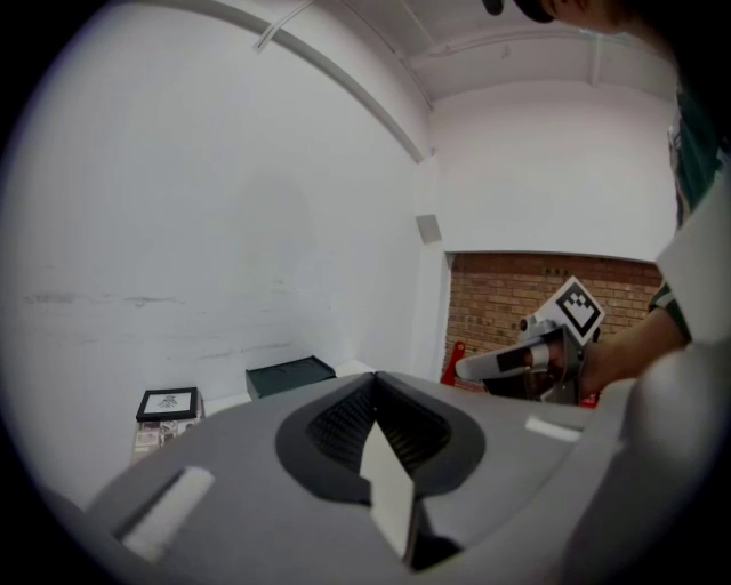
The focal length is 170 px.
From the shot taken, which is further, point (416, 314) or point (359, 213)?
point (416, 314)

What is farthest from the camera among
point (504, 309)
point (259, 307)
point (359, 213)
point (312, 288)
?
point (504, 309)

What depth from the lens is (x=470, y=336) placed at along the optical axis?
47.31 inches

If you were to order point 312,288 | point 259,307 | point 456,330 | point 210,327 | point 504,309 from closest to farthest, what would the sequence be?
point 210,327 < point 259,307 < point 312,288 < point 504,309 < point 456,330

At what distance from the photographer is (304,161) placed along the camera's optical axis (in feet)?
1.674

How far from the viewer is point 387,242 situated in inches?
36.32

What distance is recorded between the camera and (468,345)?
120.2 centimetres

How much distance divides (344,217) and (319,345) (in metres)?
0.521

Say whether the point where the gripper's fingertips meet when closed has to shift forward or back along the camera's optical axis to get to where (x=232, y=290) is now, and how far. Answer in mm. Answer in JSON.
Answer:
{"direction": "forward", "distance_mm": 285}

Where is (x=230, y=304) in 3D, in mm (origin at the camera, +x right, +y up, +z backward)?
(-367, -35, -391)

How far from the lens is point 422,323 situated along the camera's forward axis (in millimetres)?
1244

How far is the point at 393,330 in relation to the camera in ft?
3.331

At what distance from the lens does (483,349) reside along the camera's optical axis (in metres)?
1.124

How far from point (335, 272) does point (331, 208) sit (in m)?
0.252

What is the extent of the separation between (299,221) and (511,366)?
62.6 cm

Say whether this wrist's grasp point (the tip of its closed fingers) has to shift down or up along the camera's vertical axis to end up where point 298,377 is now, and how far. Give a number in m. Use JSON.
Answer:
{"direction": "down", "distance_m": 0.200}

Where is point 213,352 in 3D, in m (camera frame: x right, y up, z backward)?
(-0.409, -0.162, -0.353)

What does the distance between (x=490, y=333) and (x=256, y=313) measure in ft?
4.659

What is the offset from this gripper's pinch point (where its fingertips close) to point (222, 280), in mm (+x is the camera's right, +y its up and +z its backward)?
(-387, 82, -263)

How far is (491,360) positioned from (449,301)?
1292 millimetres

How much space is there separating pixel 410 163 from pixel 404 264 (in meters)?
0.794

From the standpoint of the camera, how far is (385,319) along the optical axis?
37.20 inches

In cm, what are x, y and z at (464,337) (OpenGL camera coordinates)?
(76.6, -36.4, -123.0)

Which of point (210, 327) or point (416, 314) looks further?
point (416, 314)

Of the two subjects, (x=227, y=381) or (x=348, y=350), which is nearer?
(x=227, y=381)

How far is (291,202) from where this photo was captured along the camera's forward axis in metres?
0.501

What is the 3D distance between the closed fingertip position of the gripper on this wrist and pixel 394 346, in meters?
0.988
